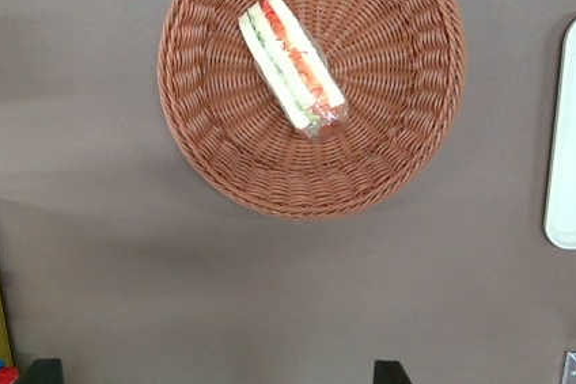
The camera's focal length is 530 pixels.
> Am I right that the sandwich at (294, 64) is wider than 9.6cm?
nope
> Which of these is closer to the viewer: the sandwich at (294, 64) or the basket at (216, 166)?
sandwich
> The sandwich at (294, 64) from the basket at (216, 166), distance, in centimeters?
14
